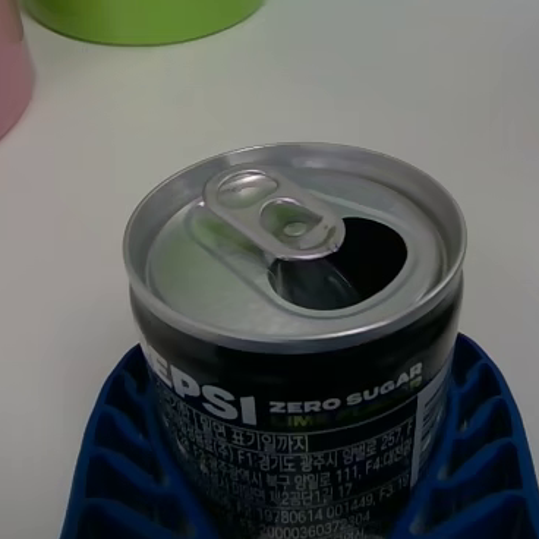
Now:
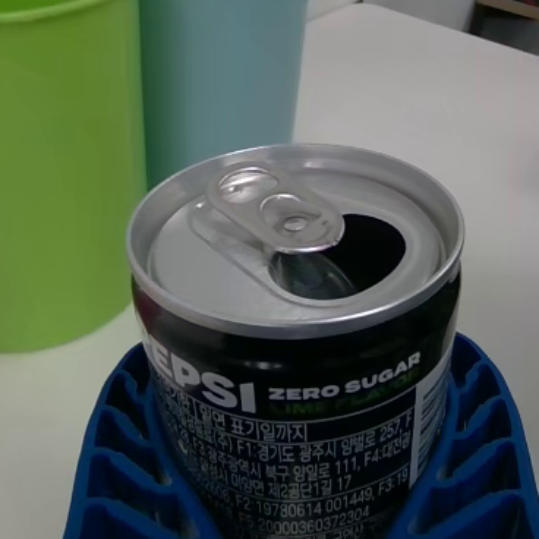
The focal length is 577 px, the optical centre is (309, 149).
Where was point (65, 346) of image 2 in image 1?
[184, 45]
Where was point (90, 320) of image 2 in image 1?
[212, 16]
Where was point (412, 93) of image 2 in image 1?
out of view
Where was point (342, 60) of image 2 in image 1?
out of view
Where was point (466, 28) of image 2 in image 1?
out of view
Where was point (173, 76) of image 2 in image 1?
out of view
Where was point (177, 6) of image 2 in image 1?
out of view
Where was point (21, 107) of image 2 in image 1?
out of view
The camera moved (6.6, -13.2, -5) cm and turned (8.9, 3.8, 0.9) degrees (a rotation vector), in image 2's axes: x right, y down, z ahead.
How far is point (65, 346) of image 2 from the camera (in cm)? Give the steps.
Same point in image 1: (184, 45)
Lens distortion: small
With the camera's turn undone = (184, 45) rotated by (-8.9, -3.8, -0.9) degrees = (145, 137)
Shift in y = 137 - 346 = -209 px
Pixels from centre = 137 - 149 = -12 px
Depth = (focal length * move down - pixels from centre * move ahead) / shift = (577 * (-13.2) - (-12) * (-5)) / (-209) = (-7616.4 - 60) / (-209) = -7676.4 / (-209) = 36.7 cm
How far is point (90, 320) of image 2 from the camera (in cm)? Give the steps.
Same point in image 1: (212, 16)
Lens distortion: small
With the camera's turn undone = (212, 16) rotated by (-8.9, -3.8, -0.9) degrees = (173, 109)
Shift in y = 109 - 320 = -211 px
Pixels from centre = 109 - 149 = -40 px
Depth = (focal length * move down - pixels from centre * move ahead) / shift = (577 * (-13.2) - (-40) * (-5)) / (-211) = (-7616.4 - 200) / (-211) = -7816.4 / (-211) = 37.0 cm
